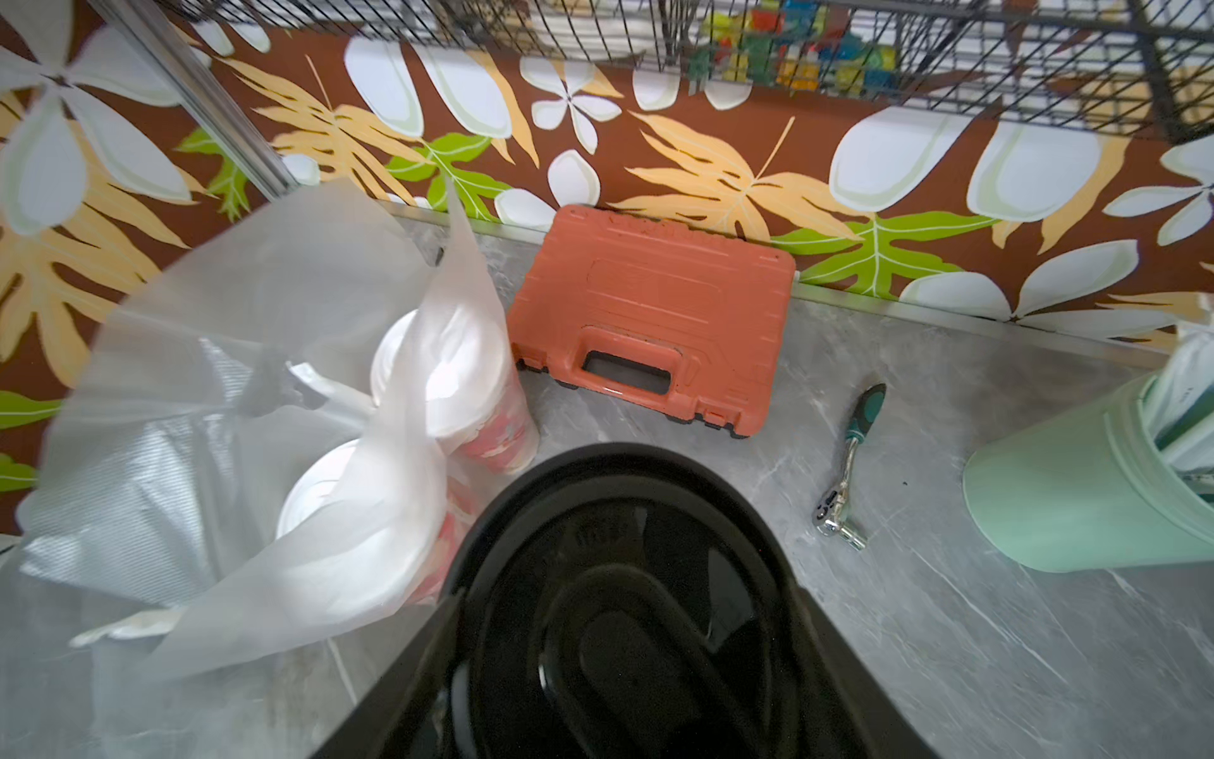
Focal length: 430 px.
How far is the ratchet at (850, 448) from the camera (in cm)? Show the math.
Actual size ≈ 12.6 cm
Edge pixels: (838, 534), (857, 399)
Size in the image = √((857 − 838)² + (534 − 399)²) = 136 px
Depth = focal length × actual size / size in the image = 430 × 12.6 / 136 = 39.8 cm
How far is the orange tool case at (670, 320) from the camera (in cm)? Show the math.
Actual size ≈ 26.0 cm
Edge pixels: (524, 282), (779, 349)
Size in the image = √((779 − 524)² + (349 − 282)²) = 264 px
Depth = focal length × actual size / size in the image = 430 × 26.0 / 264 = 42.3 cm
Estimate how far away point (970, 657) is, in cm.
33.3
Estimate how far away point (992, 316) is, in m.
0.470
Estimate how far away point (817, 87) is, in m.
0.207
